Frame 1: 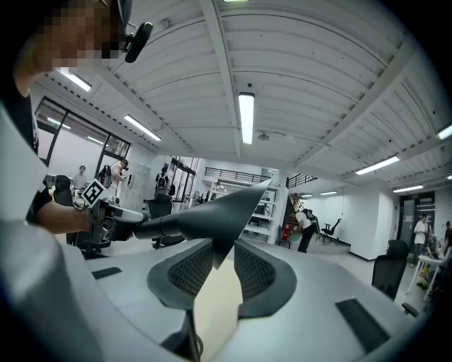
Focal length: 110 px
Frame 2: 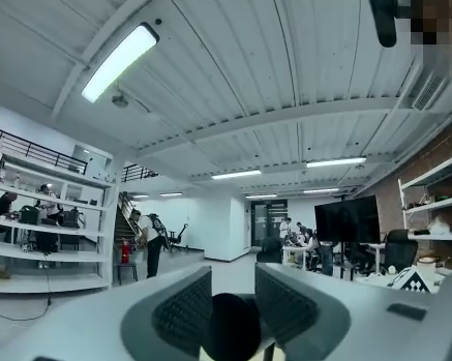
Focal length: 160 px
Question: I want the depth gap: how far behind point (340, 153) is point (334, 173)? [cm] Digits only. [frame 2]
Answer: 111

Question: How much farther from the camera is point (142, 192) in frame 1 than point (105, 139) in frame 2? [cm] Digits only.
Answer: 99

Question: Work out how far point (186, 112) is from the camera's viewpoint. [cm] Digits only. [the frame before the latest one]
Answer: 202

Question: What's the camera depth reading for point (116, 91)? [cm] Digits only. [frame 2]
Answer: 154

